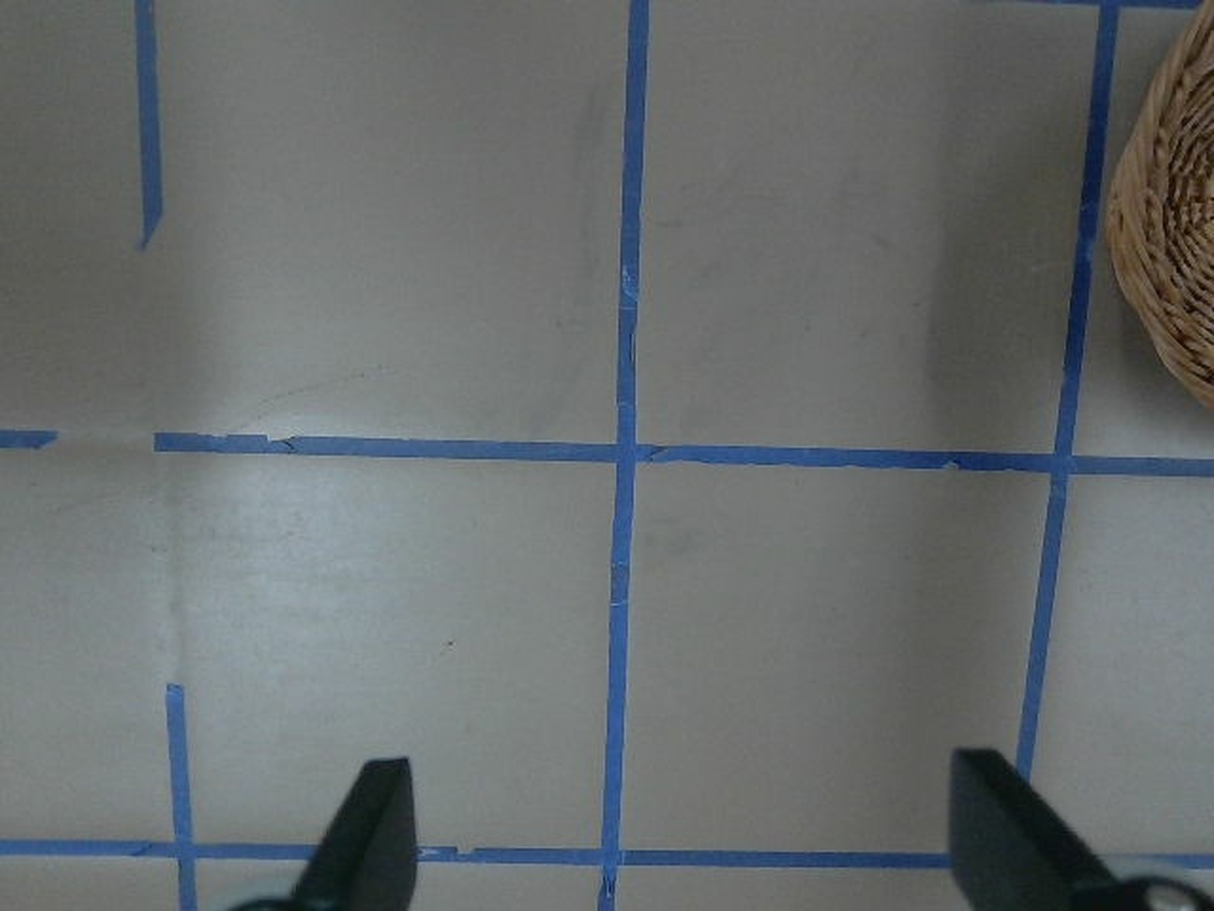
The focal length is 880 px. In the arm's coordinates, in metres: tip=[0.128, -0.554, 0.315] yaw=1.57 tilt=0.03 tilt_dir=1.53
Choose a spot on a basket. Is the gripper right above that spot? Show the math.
Basket: at (1161, 194)
Going straight down, the gripper lands at: (622, 504)
Offset right in the picture ~ 0.235 m
Offset up in the picture ~ 0.142 m
Picture right, in the arm's axes = (cos(yaw), sin(yaw)) = (cos(1.57), sin(1.57)) = (0.001, 1.000)
Picture up, in the arm's axes = (-sin(yaw), cos(yaw)) = (-1.000, 0.001)
Move = offset right * picture right + offset up * picture up = 0.235 * (0.001, 1.000) + 0.142 * (-1.000, 0.001) = (-0.142, 0.235) m
Target = tip + move = (0.128, -0.554) + (-0.142, 0.235) = (-0.014, -0.319) m
Distance to move = sqrt((-0.142)**2 + 0.235**2) = 0.275 m
Lined up (within 0.02 m)? 0.275 >= 0.02, so no
